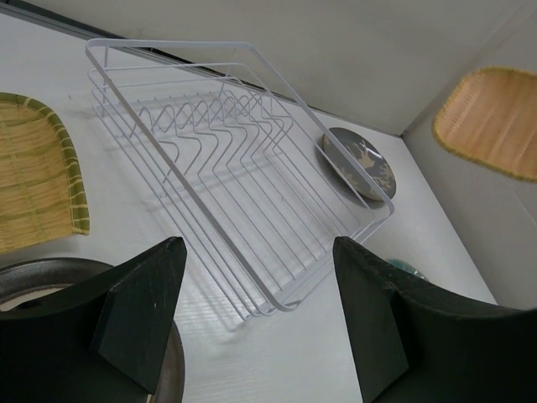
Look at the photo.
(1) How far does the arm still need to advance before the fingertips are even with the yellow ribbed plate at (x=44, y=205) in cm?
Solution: 13.9 cm
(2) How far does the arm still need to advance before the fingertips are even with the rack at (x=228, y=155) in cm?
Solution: 34.7 cm
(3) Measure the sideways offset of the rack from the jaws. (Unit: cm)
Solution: left 6.6 cm
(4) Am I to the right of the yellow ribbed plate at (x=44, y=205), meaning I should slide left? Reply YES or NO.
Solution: YES
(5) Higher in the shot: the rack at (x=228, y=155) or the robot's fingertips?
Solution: the rack at (x=228, y=155)
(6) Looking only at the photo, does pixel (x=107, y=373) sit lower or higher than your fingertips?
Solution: lower
